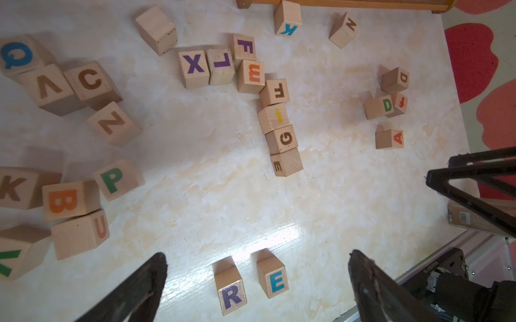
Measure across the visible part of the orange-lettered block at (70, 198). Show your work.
Physical span ~ 2.9 cm
Endpoints: (69, 182), (73, 216)
Apparent span = sqrt((73 - 69)**2 + (216 - 182)**2) = 34 px
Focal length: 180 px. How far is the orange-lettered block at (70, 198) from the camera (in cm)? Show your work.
Depth = focal length * physical span / apparent span = 180 * 2.9 / 34 = 15.4 cm
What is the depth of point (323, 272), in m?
0.278
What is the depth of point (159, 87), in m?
0.221
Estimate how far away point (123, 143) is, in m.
0.198
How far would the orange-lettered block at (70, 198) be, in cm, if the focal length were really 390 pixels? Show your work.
Depth = focal length * physical span / apparent span = 390 * 2.9 / 34 = 33.3 cm
